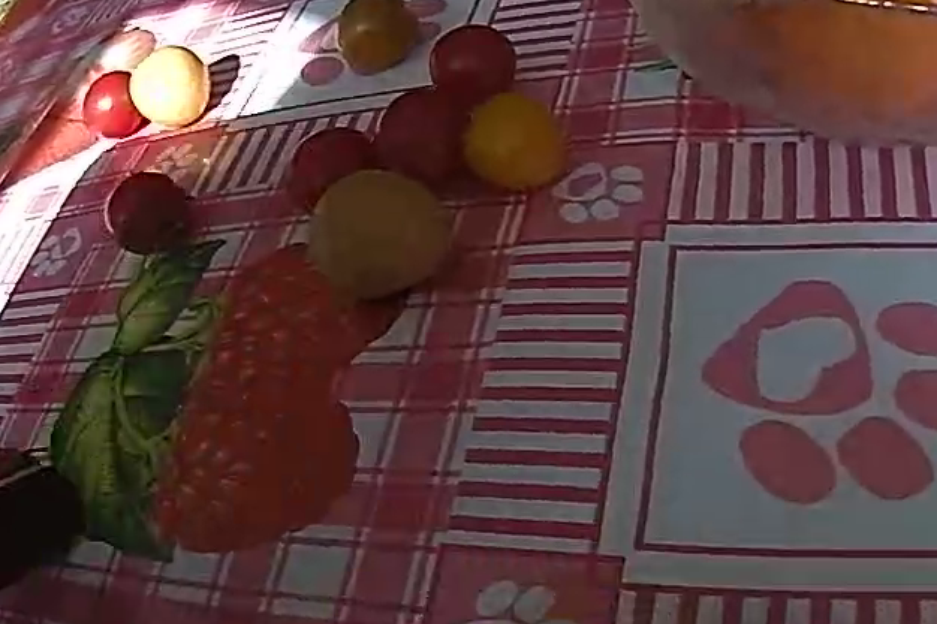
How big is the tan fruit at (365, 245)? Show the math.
Real size ≈ 2.5 cm
Opposite edges: (329, 281), (424, 187)
Size in the image = √((424 - 329)² + (281 - 187)²) = 134 px
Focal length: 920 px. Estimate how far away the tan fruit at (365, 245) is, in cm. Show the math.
Depth = focal length × real size / size in the image = 920 × 2.5 / 134 = 17.2 cm
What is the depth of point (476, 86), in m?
0.194
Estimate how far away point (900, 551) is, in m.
0.126
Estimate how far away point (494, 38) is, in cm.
19.5
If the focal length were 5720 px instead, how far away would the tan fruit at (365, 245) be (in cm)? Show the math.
Depth = focal length × real size / size in the image = 5720 × 2.5 / 134 = 106.7 cm
